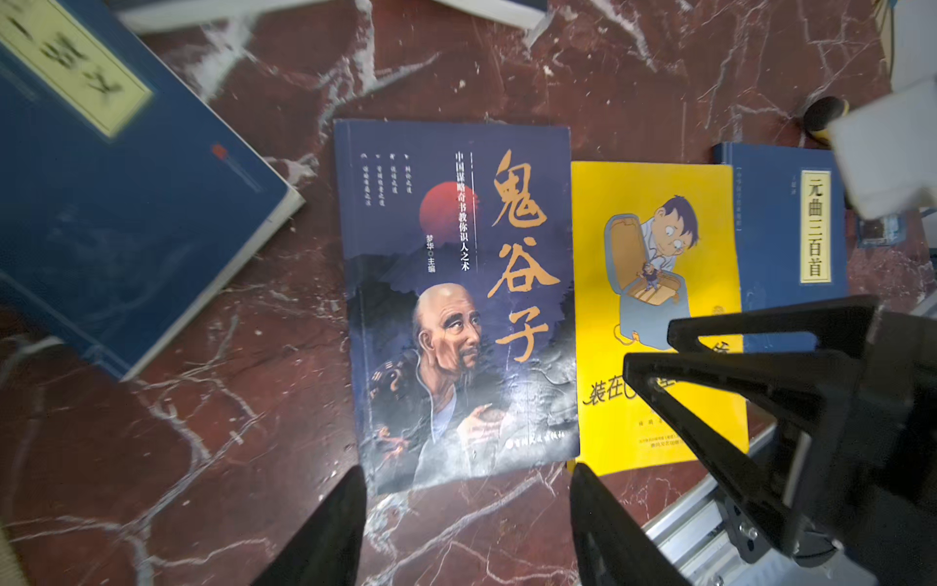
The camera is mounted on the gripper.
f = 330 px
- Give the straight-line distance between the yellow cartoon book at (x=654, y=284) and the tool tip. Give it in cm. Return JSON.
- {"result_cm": 21.9}
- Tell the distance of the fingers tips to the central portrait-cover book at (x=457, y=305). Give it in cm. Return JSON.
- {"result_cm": 12.4}
